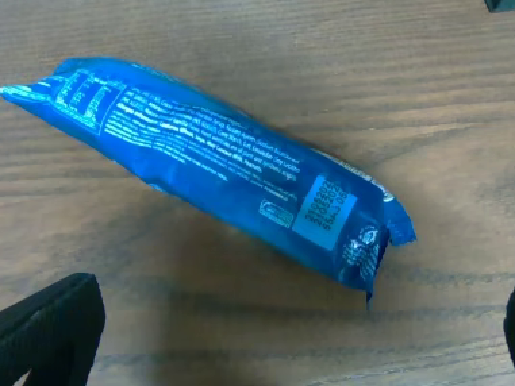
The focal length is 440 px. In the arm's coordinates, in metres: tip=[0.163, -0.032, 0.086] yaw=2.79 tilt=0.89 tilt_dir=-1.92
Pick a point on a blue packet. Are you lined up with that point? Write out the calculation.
Blue packet: at (191, 145)
Going straight down, the gripper lands at: (297, 323)
Error right in the picture ≈ -0.044 m
Error up in the picture ≈ 0.064 m
Picture right, in the arm's axes = (cos(yaw), sin(yaw)) = (cos(2.79), sin(2.79)) = (-0.939, 0.344)
Picture up, in the arm's axes = (-sin(yaw), cos(yaw)) = (-0.344, -0.939)
Move = error right × picture right + error up × picture up = -0.044 × (-0.939, 0.344) + 0.064 × (-0.344, -0.939) = (0.019, -0.075) m
New position = tip + move = (0.163, -0.032) + (0.019, -0.075) = (0.182, -0.107) m
Length of the move = √(0.019² + (-0.075)²) = 0.077 m
Lined up (within 0.02 m)? 0.077 ≥ 0.02, so no
